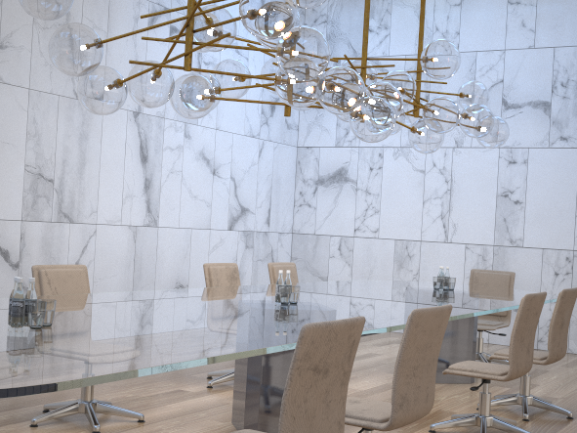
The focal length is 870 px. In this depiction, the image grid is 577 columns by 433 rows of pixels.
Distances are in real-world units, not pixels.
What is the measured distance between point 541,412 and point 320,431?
3.93 m

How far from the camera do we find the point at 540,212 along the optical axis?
10692 mm

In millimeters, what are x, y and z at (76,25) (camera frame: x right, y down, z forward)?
(-1108, -997, 4572)

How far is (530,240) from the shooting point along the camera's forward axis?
1074 centimetres

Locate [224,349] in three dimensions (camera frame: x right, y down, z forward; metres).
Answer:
(-0.26, 0.53, 3.44)

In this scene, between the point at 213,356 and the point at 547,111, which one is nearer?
the point at 213,356

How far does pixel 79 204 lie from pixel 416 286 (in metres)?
3.51

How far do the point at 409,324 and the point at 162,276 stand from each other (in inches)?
254

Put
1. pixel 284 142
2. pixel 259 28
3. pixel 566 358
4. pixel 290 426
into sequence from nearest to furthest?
1. pixel 290 426
2. pixel 259 28
3. pixel 566 358
4. pixel 284 142

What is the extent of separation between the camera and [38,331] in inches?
144

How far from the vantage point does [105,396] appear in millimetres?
6467

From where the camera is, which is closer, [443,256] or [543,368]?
[543,368]

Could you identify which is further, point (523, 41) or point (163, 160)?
point (523, 41)

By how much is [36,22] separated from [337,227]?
17.4ft

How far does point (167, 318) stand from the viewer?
4.44 metres

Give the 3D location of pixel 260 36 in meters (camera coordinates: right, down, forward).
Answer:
(-0.14, -0.87, 4.21)

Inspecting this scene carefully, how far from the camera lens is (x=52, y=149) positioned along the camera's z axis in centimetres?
855

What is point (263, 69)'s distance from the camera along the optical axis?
20.7 feet

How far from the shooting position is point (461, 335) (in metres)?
7.85

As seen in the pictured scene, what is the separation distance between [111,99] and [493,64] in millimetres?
7274

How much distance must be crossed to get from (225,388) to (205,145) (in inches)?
170

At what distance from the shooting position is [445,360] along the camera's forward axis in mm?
7812

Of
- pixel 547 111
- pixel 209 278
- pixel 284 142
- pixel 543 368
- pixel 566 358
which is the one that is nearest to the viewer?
pixel 209 278
